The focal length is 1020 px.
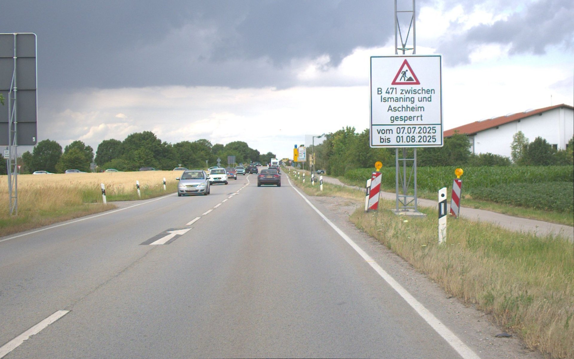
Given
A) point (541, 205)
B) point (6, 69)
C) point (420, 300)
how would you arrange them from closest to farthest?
point (420, 300)
point (6, 69)
point (541, 205)

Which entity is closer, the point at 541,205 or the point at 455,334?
the point at 455,334

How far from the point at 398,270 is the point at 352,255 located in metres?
2.50

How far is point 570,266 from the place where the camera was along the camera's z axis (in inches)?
506

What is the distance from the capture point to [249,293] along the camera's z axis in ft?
39.5

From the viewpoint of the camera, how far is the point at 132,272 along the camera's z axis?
14.3 meters

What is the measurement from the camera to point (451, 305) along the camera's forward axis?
11.1 metres

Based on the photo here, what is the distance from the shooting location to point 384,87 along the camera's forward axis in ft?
91.2

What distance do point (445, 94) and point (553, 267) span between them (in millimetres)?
15228

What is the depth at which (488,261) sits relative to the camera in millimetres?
13326

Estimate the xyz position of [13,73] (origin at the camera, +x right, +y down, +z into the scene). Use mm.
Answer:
(-8468, -3173, 31969)

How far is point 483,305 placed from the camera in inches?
419

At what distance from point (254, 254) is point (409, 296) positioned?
573 cm

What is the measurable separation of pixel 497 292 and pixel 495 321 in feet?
3.08

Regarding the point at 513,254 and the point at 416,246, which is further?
the point at 416,246

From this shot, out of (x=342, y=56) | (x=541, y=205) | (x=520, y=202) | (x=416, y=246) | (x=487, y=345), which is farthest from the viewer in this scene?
(x=520, y=202)

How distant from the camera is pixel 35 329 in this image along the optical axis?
30.3 feet

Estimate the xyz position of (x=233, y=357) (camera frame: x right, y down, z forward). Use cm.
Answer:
(-40, 140, 794)

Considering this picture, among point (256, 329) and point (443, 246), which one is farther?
point (443, 246)

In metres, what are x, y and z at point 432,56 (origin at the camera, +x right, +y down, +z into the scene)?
(3.99, -3.19, 27.75)

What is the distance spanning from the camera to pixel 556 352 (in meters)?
7.79

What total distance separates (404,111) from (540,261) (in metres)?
14.9

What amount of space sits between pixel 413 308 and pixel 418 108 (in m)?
17.5
